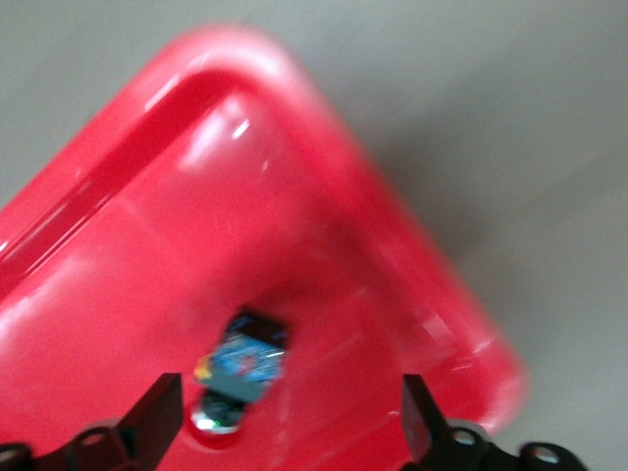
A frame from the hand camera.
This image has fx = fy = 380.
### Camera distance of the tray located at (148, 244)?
about 21.6 cm

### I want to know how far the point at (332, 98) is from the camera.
about 19.1 cm

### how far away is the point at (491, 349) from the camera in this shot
about 22.0 cm

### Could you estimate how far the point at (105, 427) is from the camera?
about 11.0 cm

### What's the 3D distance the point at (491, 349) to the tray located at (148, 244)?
about 20.7 cm

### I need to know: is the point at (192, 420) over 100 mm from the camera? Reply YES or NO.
YES

